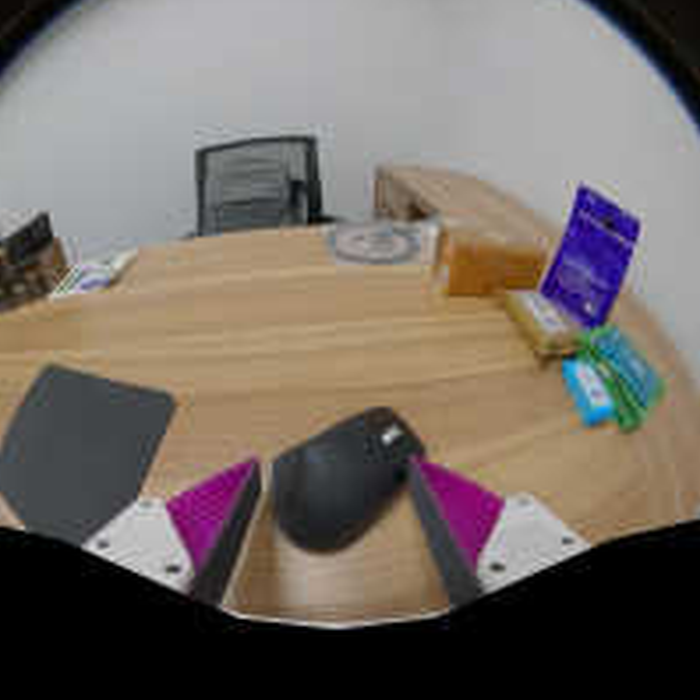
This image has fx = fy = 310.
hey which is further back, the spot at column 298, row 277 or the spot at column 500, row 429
the spot at column 298, row 277
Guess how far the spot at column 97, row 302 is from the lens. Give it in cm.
36.4 centimeters
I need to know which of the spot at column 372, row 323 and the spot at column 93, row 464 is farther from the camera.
the spot at column 372, row 323
